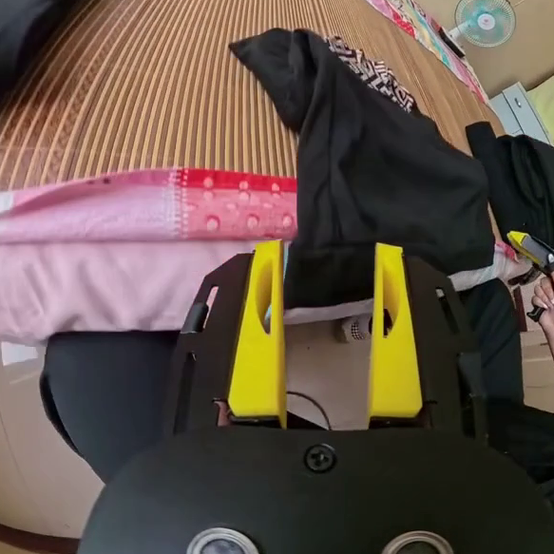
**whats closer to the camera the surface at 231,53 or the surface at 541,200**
That's the surface at 231,53.

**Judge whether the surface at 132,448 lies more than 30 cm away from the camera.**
No

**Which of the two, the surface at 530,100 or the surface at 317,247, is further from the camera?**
That's the surface at 530,100.

